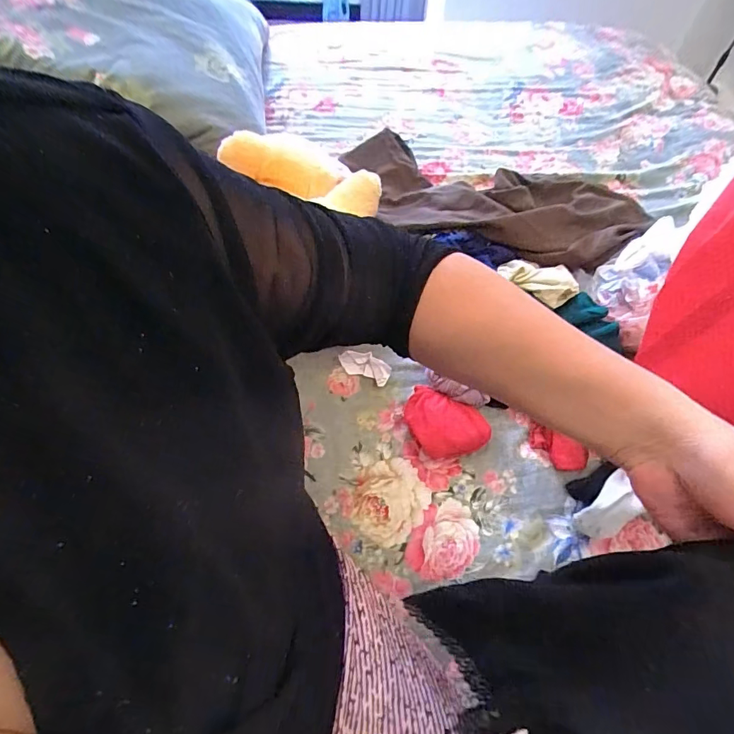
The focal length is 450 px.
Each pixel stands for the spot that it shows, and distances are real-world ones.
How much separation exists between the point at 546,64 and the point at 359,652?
1.62m

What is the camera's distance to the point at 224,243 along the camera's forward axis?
8.17 inches

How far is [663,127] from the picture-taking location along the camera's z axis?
3.334 feet

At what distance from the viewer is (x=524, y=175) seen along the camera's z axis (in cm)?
89.1

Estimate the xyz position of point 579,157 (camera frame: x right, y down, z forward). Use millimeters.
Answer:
(449, -443, 945)

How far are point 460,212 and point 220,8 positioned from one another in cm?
78.4

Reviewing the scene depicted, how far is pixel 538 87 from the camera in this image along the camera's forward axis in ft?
3.55

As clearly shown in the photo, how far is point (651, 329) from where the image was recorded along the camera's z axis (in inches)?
21.13

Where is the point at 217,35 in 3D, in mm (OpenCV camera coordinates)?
(-314, -694, 935)

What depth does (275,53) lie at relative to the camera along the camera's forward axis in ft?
5.41

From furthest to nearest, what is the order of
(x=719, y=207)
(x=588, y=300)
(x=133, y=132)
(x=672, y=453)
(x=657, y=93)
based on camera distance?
(x=657, y=93) → (x=588, y=300) → (x=719, y=207) → (x=672, y=453) → (x=133, y=132)

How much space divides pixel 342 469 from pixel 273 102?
104.6 cm

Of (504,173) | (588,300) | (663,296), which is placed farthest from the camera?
(504,173)

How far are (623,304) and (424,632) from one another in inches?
20.06

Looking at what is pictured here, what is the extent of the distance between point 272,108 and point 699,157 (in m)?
0.99

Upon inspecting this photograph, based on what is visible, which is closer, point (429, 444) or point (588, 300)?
point (429, 444)

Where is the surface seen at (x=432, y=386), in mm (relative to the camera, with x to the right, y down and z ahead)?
(90, 27, 617)

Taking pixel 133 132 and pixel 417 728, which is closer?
pixel 133 132

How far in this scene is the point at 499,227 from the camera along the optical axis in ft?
2.29

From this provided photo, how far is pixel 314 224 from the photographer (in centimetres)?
26.3

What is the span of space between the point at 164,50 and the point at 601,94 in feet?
3.40

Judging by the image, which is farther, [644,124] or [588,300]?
[644,124]

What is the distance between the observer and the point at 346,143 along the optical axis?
1060mm
